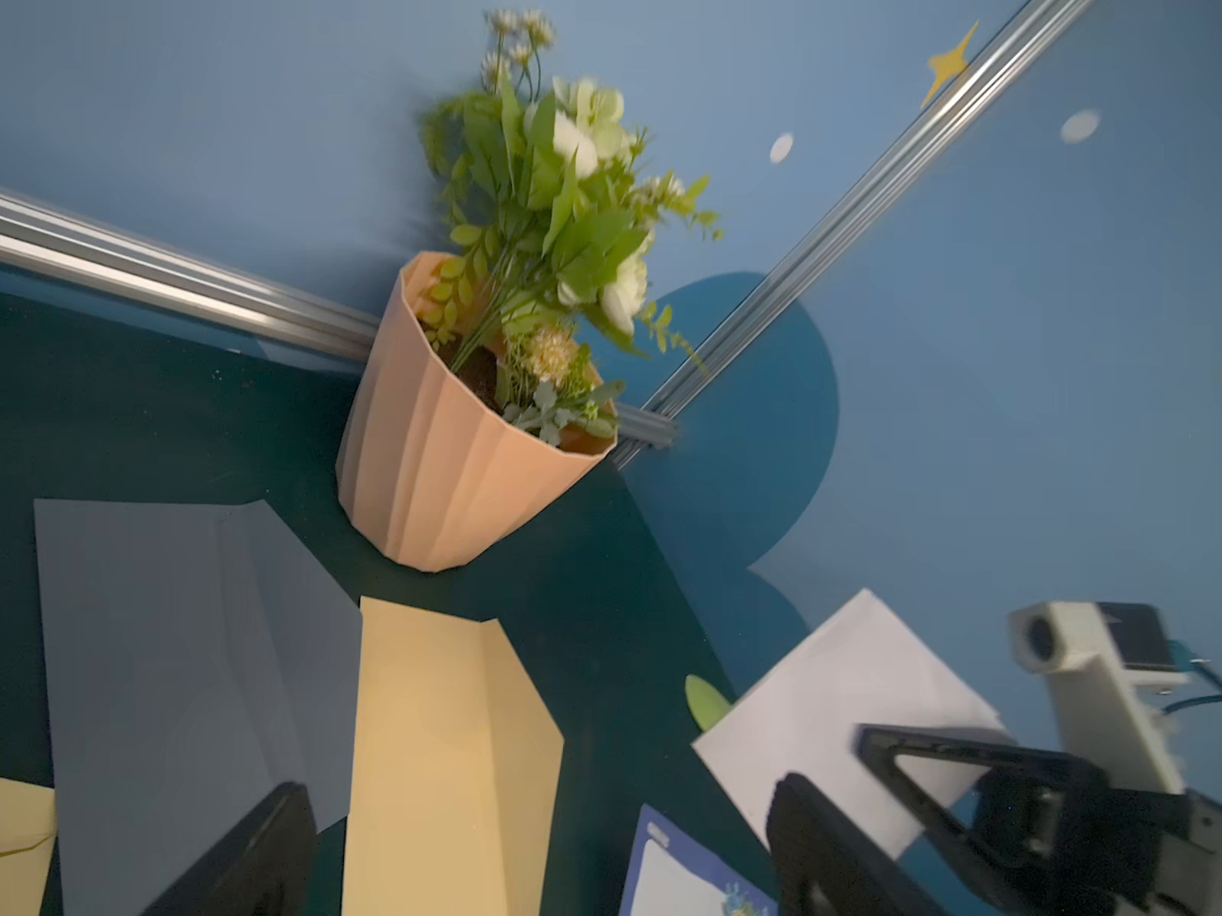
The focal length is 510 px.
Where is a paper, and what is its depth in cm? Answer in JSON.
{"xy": [456, 773], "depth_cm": 35.3}
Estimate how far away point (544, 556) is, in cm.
53.5
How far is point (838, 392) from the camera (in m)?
0.604
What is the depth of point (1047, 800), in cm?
21.5
